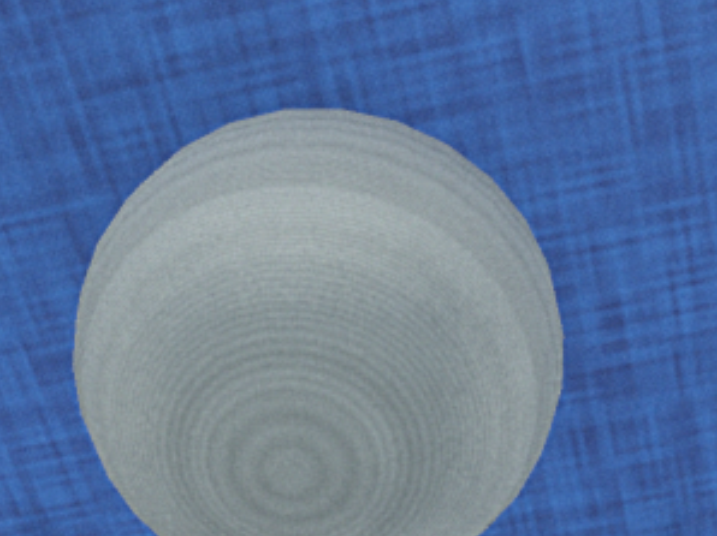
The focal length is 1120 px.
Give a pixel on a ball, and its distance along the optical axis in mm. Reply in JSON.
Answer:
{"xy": [318, 352], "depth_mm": 124}

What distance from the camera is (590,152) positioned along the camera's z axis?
0.18m

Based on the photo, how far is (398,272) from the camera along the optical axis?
0.417ft

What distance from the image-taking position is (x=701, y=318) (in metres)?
0.19

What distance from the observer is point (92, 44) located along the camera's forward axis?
18.0 cm

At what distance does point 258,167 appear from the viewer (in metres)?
0.14

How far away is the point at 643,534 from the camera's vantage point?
201mm
